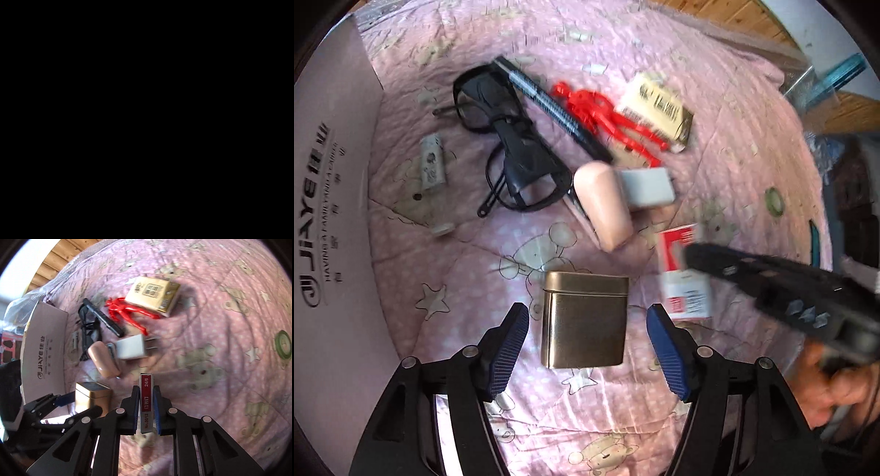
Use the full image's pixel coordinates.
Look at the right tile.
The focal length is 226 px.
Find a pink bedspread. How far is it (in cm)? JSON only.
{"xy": [476, 256], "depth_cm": 13.7}
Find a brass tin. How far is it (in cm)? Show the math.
Location: (585, 318)
Endpoints: (541, 319), (626, 324)
Size in the image = √((626 − 541)² + (324 − 319)²) = 85 px
Real size ≈ 4.3 cm
Depth = focal length × real size ÷ size in the image = 226 × 4.3 ÷ 85 = 11.4 cm
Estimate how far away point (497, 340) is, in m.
0.082
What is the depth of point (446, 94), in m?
0.137
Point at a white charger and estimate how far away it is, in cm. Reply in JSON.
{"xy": [647, 184], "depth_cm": 16.3}
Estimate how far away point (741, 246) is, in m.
0.218
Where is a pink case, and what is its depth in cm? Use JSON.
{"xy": [605, 205], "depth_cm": 13.3}
